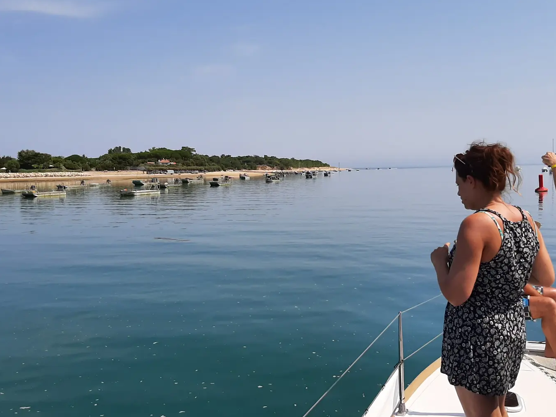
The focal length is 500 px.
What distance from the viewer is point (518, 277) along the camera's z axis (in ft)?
7.75

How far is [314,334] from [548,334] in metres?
5.12

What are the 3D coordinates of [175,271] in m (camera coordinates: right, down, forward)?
(-3.05, 1.89, 14.82)

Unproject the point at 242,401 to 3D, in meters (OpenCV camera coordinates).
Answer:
(-0.45, 2.43, 6.25)

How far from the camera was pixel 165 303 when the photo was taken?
11.1 meters

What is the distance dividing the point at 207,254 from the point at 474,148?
52.8 feet

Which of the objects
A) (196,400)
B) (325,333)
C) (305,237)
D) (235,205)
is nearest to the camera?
(196,400)

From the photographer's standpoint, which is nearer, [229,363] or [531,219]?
[531,219]

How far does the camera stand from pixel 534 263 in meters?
2.65

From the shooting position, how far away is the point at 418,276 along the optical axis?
13.9 metres

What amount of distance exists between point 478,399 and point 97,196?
55.9 meters

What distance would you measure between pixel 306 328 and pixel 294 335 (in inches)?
17.1

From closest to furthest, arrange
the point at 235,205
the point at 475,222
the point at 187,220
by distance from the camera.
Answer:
the point at 475,222, the point at 187,220, the point at 235,205

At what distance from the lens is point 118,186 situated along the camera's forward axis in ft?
255

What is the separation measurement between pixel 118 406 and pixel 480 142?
5.50m

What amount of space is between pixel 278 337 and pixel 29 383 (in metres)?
3.88

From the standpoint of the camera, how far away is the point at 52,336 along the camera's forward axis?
8.94 m

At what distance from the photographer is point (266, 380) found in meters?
6.87

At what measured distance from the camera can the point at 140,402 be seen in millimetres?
6265

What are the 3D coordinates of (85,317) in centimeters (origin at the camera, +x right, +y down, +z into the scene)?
(-392, 222, 1013)

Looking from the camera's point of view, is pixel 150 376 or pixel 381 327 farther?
pixel 381 327

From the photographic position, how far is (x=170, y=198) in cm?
5197

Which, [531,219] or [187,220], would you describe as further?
[187,220]
